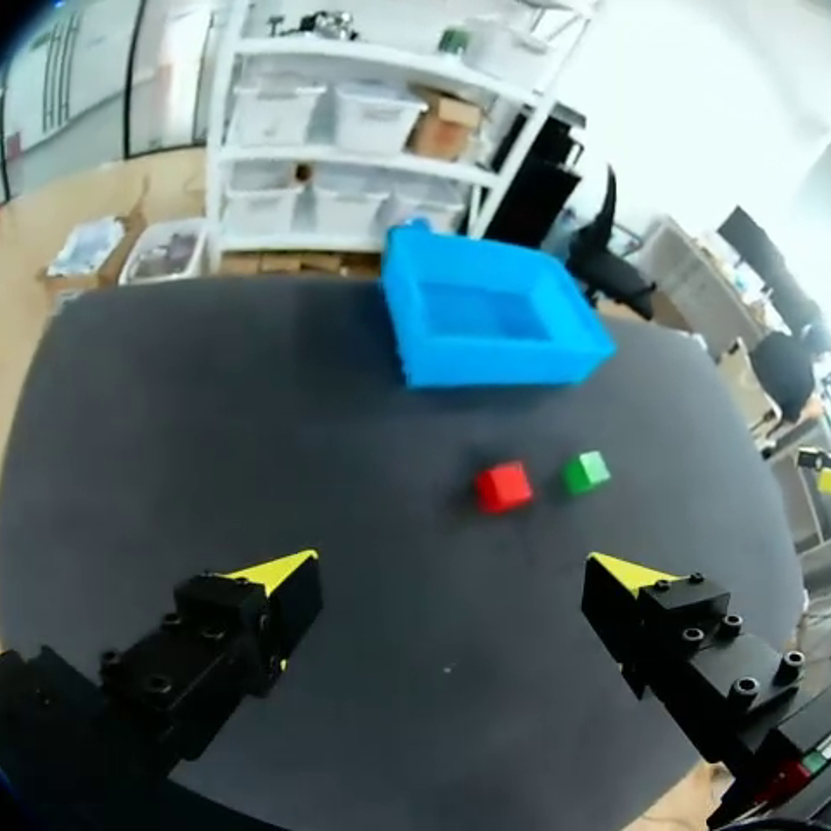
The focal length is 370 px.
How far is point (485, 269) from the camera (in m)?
0.43
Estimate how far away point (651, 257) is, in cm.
237.4
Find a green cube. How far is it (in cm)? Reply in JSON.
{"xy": [584, 471], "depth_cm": 32.9}
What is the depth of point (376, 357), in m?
0.34
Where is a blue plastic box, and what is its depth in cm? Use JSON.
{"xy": [489, 312], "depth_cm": 43.5}
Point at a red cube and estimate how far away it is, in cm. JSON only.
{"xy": [502, 485], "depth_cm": 28.5}
